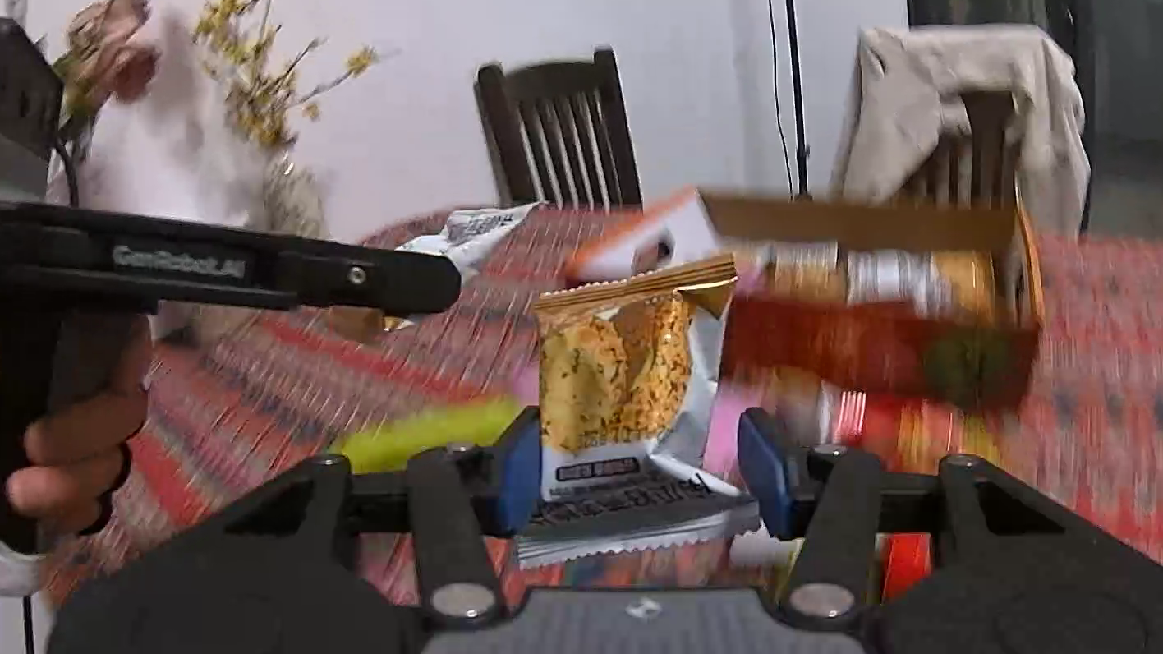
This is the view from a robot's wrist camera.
For a two-finger grasp, how wide is the oat-crisp packet at 627,352? A rough figure will do.
=> 40 millimeters
What depth does the camera see the vase at 295,208 at? A rough figure will do.
=> 593 millimeters
The box — depth? A rough figure will do.
=> 339 millimeters
